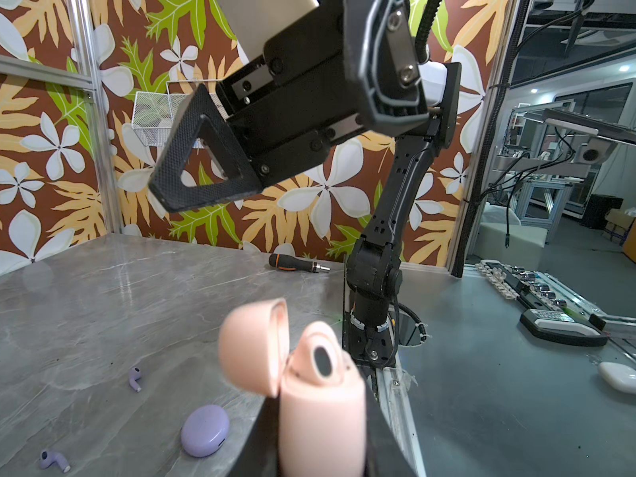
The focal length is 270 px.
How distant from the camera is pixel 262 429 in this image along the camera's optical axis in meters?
0.07

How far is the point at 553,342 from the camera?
0.50 m

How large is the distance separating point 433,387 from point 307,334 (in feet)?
1.33

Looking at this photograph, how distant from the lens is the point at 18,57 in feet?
1.86

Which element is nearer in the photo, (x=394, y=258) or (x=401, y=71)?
(x=401, y=71)

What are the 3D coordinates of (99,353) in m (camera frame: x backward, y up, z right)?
(-0.394, -0.158, -0.320)

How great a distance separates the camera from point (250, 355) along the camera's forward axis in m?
0.06

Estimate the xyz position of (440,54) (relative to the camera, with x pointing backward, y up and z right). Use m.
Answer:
(-0.607, 0.394, 0.279)

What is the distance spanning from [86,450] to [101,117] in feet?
2.60

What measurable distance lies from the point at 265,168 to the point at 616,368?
60.5 centimetres

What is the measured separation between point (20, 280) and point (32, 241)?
13.5 cm

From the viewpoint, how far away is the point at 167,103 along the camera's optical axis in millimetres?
712

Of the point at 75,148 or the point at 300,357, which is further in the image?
the point at 75,148

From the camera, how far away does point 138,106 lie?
0.67 meters

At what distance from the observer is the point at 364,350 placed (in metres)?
0.43

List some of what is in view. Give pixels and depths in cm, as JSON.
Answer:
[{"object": "shut lavender case", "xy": [205, 429], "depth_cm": 29.1}]

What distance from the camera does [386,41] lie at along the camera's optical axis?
10.7 centimetres

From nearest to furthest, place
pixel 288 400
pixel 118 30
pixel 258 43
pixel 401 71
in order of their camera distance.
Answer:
1. pixel 288 400
2. pixel 401 71
3. pixel 258 43
4. pixel 118 30
